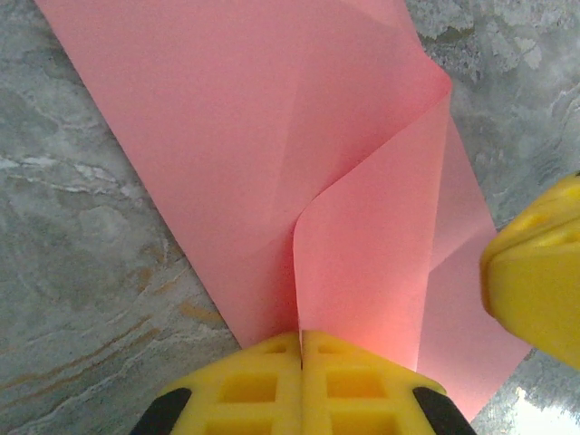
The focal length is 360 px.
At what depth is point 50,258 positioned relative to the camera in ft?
0.237

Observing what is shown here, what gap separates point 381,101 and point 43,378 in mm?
109

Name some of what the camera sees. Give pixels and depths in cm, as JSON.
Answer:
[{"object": "sheet", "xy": [372, 245], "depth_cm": 10.4}]

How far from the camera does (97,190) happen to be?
76mm

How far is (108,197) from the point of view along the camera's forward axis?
0.252ft

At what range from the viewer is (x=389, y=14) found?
0.110 meters

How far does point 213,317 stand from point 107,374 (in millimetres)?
25

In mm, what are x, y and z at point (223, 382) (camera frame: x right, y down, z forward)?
(-13, 31, 67)

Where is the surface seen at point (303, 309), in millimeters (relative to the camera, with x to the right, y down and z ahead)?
(2, 24, 95)

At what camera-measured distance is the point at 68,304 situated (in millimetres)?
73

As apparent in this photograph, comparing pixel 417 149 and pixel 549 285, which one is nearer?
pixel 549 285

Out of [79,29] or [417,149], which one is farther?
[417,149]

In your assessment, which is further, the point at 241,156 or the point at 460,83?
the point at 460,83

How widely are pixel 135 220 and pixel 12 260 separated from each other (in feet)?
0.078

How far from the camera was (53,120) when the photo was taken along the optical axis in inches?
2.87

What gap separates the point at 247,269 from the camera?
8.9 cm

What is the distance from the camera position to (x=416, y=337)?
0.112 meters

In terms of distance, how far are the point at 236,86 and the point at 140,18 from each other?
2.5 centimetres
